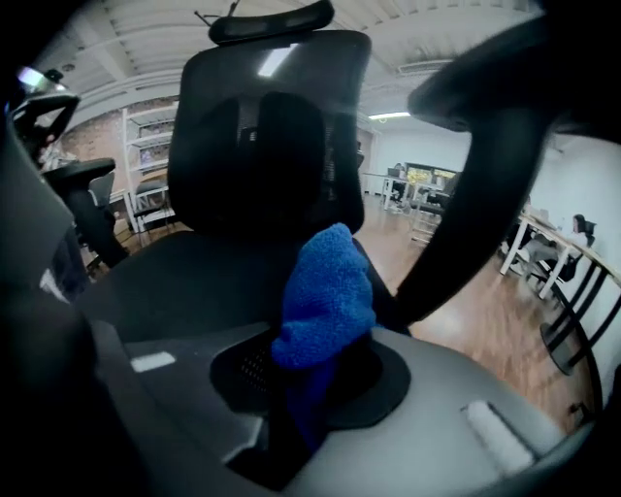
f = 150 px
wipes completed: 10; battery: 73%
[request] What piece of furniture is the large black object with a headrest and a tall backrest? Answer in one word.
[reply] Chair
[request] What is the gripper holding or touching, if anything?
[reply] A blue cloth.
[request] the depth at the bunched blue terry cloth at (326, 292), in cm?
[reply] 8.0
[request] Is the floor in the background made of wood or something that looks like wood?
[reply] Yes, it looks like wood.
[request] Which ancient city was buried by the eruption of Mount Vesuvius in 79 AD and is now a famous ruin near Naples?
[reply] Pompeii
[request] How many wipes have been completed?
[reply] 10 wipes have been completed.
